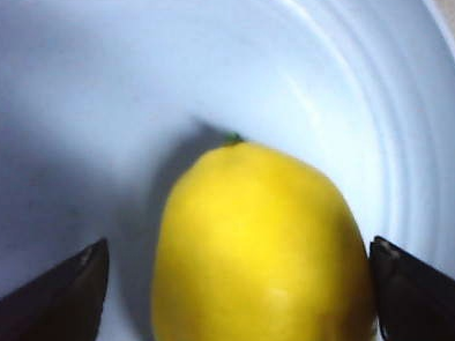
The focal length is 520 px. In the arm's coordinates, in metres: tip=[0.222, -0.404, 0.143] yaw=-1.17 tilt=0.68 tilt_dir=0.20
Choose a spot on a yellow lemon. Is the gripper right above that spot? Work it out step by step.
Yellow lemon: at (263, 313)
Spot straight below the gripper: (240, 255)
Offset right in the image ≈ 0.002 m
Offset up in the image ≈ -0.014 m
Image right, in the arm's axes = (cos(yaw), sin(yaw)) = (cos(-1.17), sin(-1.17)) = (0.390, -0.921)
Image up, in the arm's axes = (-sin(yaw), cos(yaw)) = (0.921, 0.390)
Move = offset right · image right + offset up · image up = 0.002 · (0.390, -0.921) + (-0.014) · (0.921, 0.390) = (-0.012, -0.007) m
Target = tip + move = (0.222, -0.404) + (-0.012, -0.007) = (0.210, -0.411) m
Distance to move = √((-0.012)² + (-0.007)²) = 0.014 m
Lined up (within 0.02 m)? 0.014 < 0.02, so yes
